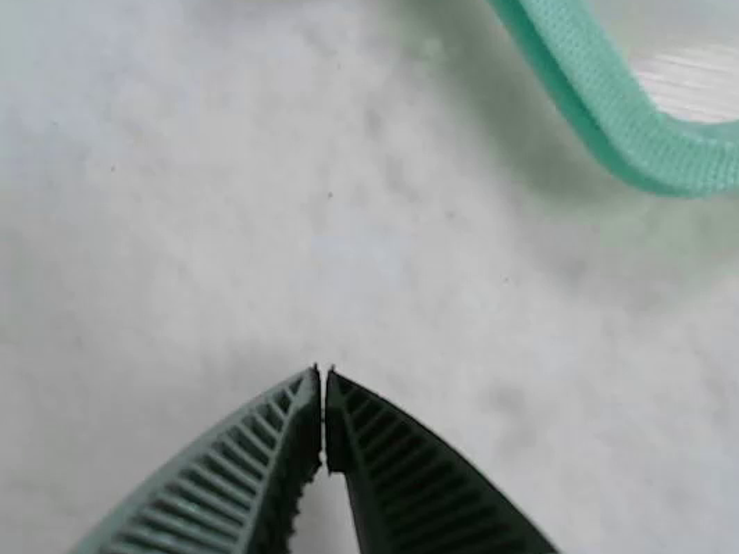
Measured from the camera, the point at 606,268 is 17.8 centimeters away.
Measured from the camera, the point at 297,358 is 17.5 centimeters away.
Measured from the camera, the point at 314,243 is 17.9 centimeters away.
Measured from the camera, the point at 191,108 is 18.6 centimeters away.
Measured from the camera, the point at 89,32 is 19.2 centimeters away.
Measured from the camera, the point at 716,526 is 16.6 centimeters away.
